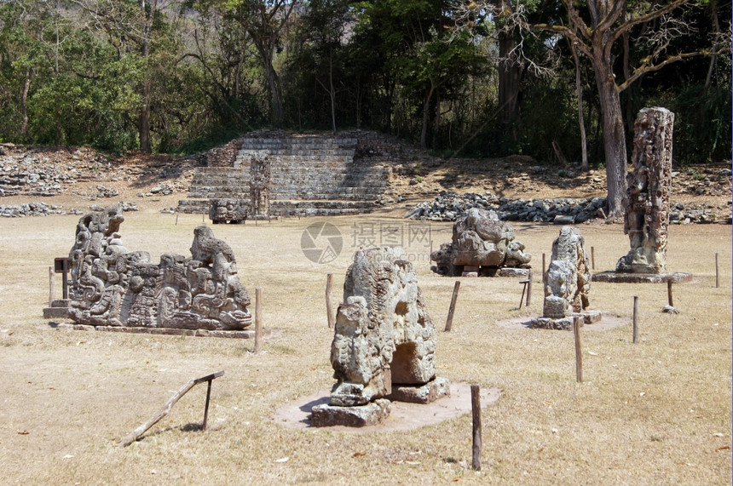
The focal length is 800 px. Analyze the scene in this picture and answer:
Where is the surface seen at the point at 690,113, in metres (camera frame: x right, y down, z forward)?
(13.30, -5.31, 32.91)

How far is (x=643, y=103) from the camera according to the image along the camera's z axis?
36000 millimetres

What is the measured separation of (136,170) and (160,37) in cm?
835

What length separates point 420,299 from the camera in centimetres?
748

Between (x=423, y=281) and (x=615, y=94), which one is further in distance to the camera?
(x=615, y=94)

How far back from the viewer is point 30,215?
31.1 meters

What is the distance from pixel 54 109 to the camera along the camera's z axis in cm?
4088

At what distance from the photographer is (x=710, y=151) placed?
3391 cm

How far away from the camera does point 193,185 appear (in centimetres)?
3697

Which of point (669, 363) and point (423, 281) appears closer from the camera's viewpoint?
point (669, 363)

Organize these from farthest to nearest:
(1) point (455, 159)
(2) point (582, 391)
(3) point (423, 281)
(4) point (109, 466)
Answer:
1. (1) point (455, 159)
2. (3) point (423, 281)
3. (2) point (582, 391)
4. (4) point (109, 466)

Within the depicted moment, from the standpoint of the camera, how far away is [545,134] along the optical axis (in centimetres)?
3712

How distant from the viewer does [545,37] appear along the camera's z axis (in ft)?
123

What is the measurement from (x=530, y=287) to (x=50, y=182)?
2969 centimetres

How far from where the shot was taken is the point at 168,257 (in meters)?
10.9

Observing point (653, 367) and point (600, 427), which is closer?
point (600, 427)

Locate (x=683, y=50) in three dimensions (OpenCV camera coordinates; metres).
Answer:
(13.78, -8.36, 34.81)

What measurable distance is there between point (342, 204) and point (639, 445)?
2719cm

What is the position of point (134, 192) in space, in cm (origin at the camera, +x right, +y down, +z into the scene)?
(-1068, -231, 3691)

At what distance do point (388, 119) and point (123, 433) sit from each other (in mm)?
38718

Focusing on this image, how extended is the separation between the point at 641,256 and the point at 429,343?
32.7ft

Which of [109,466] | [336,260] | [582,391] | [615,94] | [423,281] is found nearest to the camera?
[109,466]

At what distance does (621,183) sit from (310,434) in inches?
875
